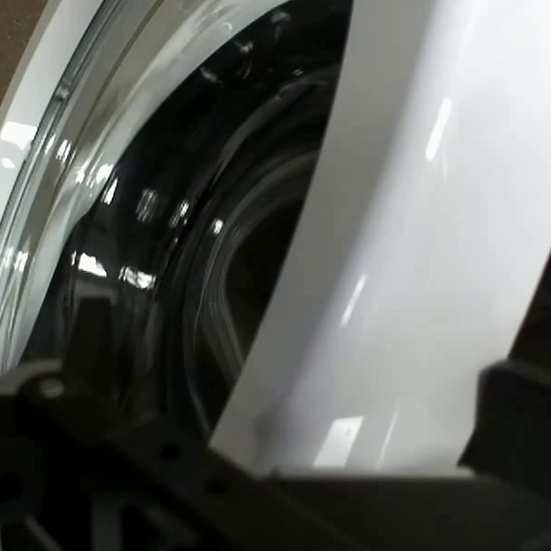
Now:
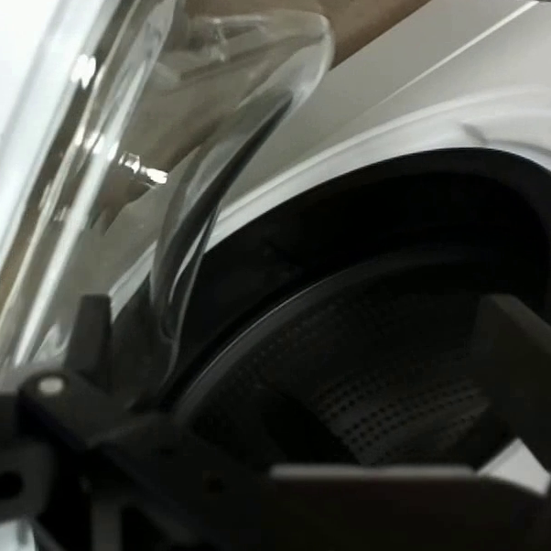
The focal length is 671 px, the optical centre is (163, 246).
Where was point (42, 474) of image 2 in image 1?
on the gripper
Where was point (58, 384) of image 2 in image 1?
on the gripper
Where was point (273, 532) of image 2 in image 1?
on the gripper
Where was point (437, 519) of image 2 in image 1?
on the gripper
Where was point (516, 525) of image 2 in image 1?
on the gripper
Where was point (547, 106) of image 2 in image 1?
out of view
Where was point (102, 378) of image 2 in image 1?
on the gripper
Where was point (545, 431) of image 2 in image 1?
on the gripper
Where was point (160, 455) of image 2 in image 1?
on the gripper
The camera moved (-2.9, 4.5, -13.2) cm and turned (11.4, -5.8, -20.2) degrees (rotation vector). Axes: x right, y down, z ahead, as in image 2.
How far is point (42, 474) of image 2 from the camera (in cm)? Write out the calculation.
In image 1: it moves with the camera, so can't triangulate
Estimated depth: about 11.4 cm
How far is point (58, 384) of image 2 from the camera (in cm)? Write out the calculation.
In image 1: it moves with the camera, so can't triangulate
Estimated depth: about 11.5 cm
